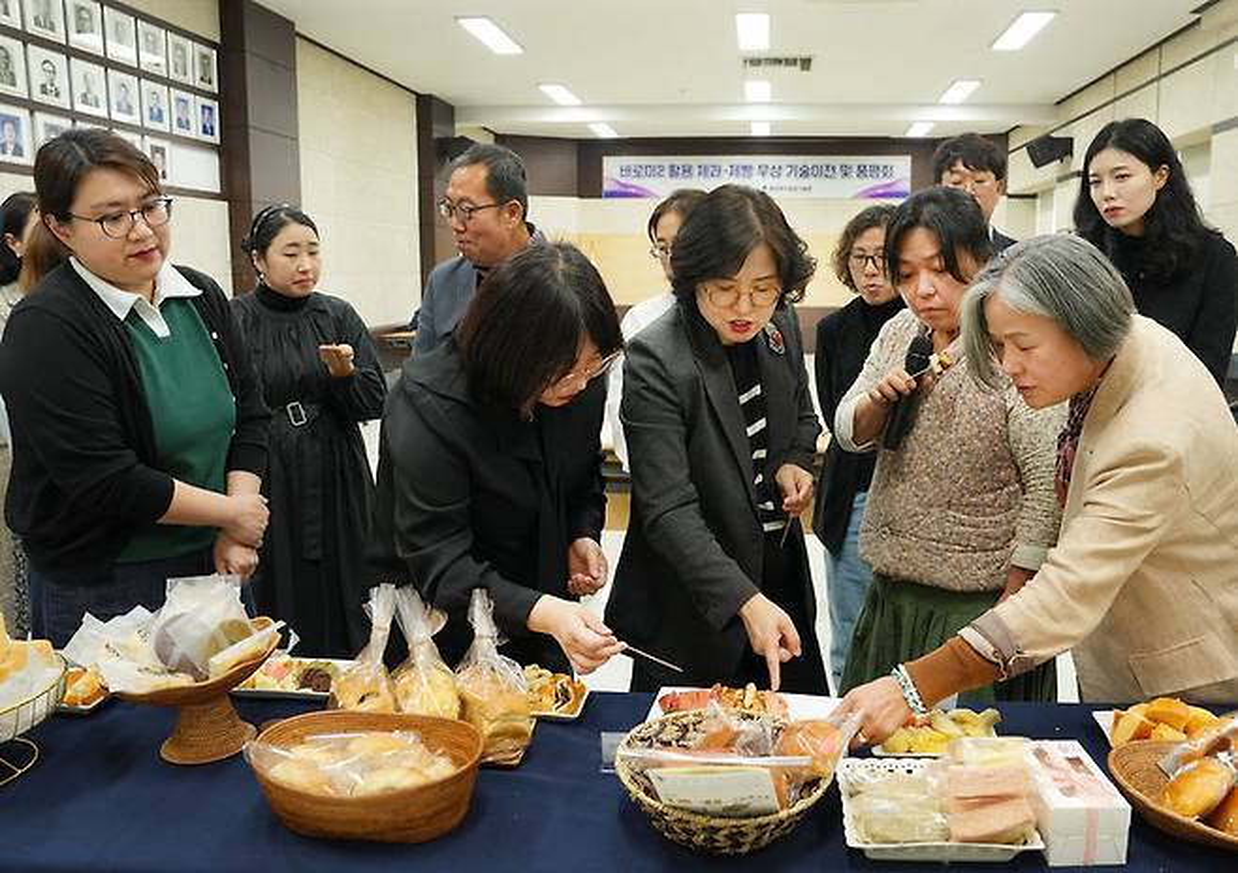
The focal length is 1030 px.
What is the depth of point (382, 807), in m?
1.162
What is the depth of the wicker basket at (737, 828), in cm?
112.8
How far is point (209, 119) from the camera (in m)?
6.207
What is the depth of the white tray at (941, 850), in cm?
113.4
